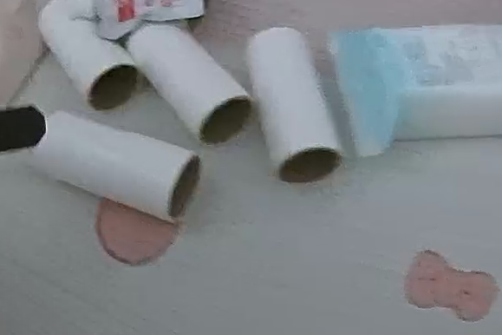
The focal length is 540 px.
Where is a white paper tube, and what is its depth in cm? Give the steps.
Pixel: (300, 130)
Edges: (259, 114), (323, 95)
Apparent span = √((323 - 259)² + (114 - 95)²) = 67 px
Physical span ≈ 4.3 cm
Depth = focal length · physical span / apparent span = 540 · 4.3 / 67 = 34.7 cm
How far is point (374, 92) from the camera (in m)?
0.33
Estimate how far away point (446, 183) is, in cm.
33.3
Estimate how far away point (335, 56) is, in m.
0.36
